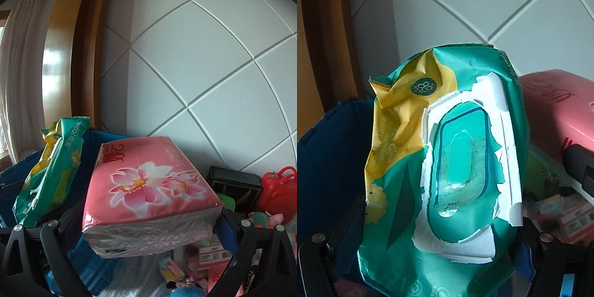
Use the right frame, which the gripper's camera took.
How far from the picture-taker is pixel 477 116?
4.02 inches

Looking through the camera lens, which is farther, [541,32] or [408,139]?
[541,32]

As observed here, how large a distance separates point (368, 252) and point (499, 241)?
68 mm

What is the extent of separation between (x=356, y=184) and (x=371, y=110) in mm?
241

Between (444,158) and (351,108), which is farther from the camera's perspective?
(351,108)

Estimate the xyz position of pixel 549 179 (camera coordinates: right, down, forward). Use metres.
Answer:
(0.329, 0.098, 0.548)

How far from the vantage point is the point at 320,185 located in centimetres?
40.5

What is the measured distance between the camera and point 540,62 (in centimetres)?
59.6

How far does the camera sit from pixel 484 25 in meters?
0.537

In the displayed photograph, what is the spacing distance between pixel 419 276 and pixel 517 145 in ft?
0.265

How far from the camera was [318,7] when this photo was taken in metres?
0.389

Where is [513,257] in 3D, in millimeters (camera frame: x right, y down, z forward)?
(34, 54, 82)

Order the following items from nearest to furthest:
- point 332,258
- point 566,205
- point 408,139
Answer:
point 332,258, point 408,139, point 566,205

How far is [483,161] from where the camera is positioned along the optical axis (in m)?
0.092

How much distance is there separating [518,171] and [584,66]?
0.797 m

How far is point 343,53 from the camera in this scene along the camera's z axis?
48.7 centimetres

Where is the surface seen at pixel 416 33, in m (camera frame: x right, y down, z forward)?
(-0.091, -0.377, 0.557)

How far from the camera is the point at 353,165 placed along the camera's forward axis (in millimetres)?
572

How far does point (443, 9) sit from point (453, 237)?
64.4 centimetres

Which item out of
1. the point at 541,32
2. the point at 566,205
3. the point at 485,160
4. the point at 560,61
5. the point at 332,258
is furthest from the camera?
the point at 560,61

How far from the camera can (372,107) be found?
1.872 feet

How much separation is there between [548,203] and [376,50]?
2.413 ft

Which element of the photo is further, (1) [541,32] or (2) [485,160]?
(1) [541,32]
